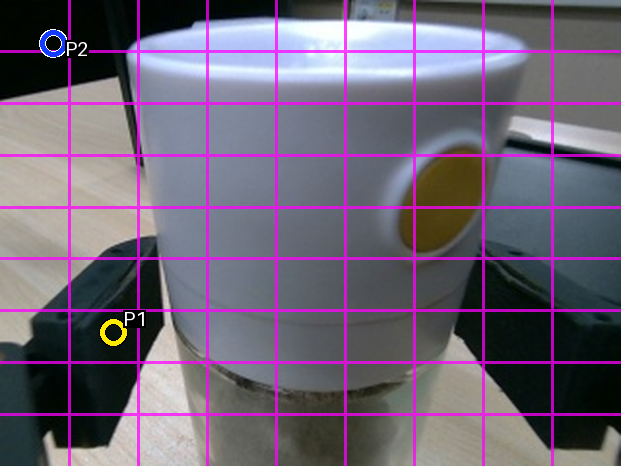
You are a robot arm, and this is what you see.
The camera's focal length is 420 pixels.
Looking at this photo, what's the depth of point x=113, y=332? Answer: The depth is 69 mm.
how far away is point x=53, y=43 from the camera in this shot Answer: It's 1260 mm away.
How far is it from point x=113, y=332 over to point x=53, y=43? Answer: 1552 mm
